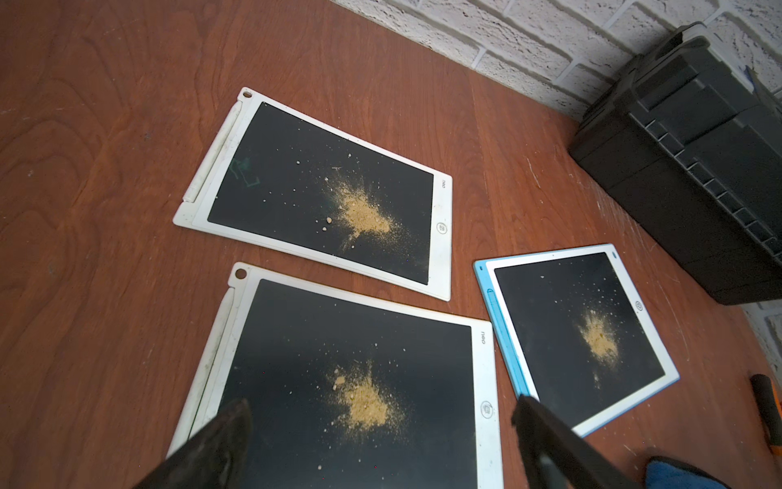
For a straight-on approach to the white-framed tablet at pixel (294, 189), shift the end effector 8.6 cm left and 2.0 cm up.
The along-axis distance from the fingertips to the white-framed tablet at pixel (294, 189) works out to 19.7 cm.
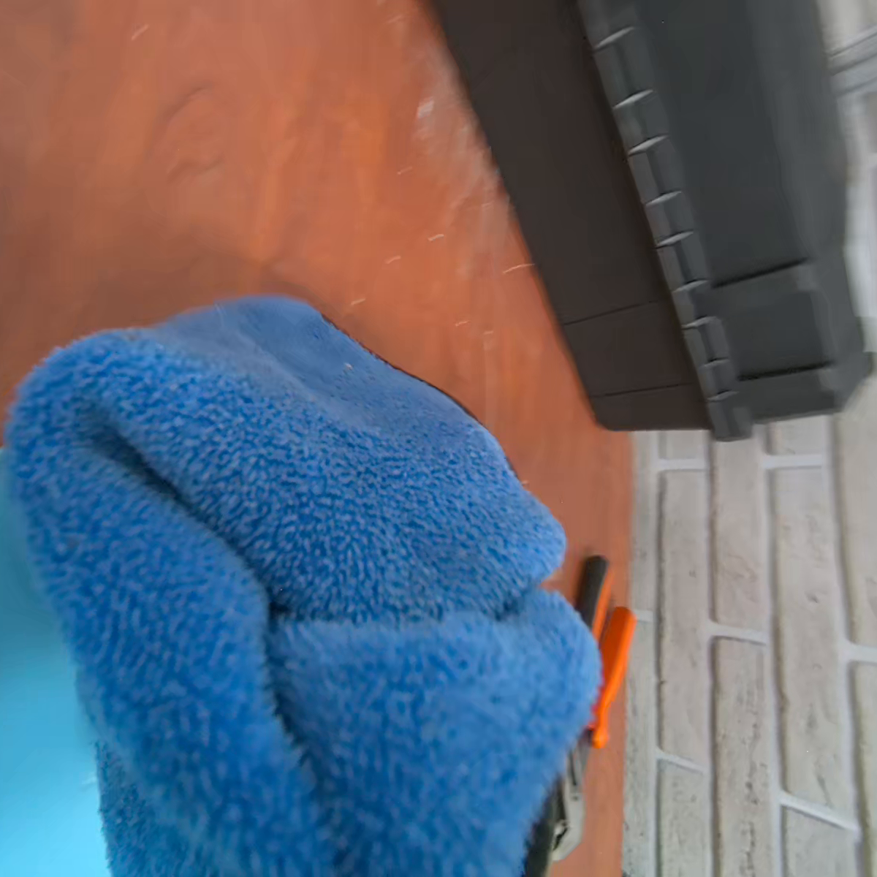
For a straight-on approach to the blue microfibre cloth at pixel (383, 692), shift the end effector 0.1 cm left and 3.8 cm up.
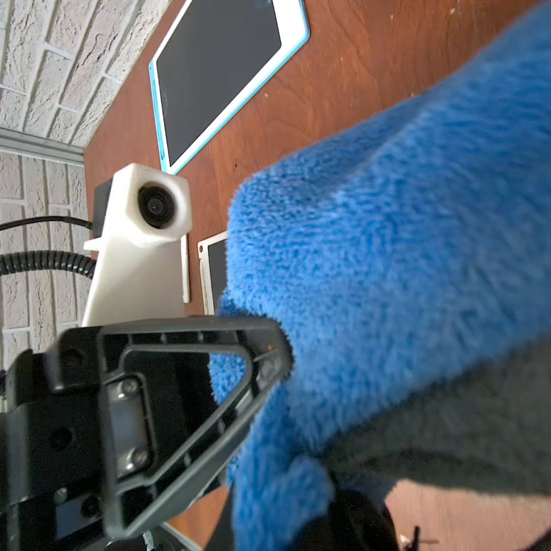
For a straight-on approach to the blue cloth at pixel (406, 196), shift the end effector 2.1 cm right and 7.4 cm up.
